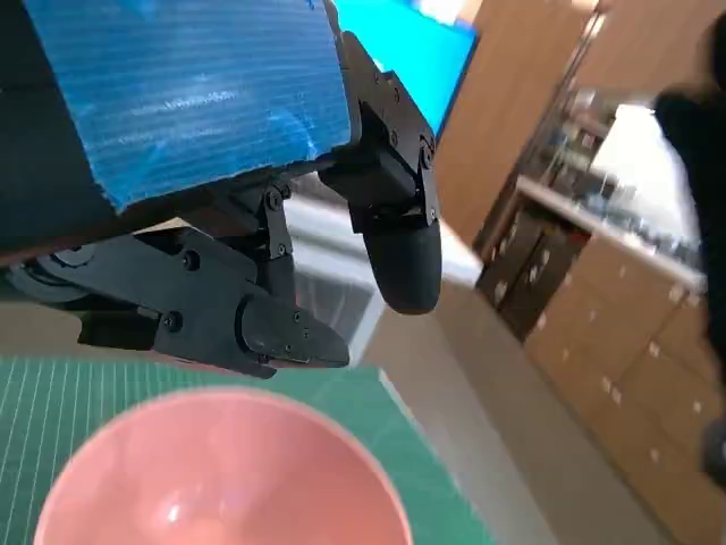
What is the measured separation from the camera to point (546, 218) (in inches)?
112.77

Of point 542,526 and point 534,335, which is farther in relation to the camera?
point 534,335

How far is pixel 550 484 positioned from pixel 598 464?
40.8 centimetres

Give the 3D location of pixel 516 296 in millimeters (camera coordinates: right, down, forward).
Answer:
(1009, 139, 2889)

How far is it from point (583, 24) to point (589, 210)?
117.7 centimetres

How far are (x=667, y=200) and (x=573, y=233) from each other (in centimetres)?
49.2

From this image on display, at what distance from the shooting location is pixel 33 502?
29.9 centimetres

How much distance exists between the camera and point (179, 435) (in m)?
0.30

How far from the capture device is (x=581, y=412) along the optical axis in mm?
2211

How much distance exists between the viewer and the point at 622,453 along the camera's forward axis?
1.97 m

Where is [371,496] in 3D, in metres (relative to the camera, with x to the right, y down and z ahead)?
(0.007, 0.150, 0.300)

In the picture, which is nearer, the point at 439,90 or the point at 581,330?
the point at 439,90

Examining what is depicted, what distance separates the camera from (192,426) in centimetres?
30.3

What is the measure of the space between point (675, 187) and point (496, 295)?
1203mm

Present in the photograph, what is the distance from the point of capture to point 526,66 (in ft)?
9.62

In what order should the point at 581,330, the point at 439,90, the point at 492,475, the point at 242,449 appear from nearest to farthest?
the point at 242,449, the point at 439,90, the point at 492,475, the point at 581,330

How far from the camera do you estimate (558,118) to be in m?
2.95
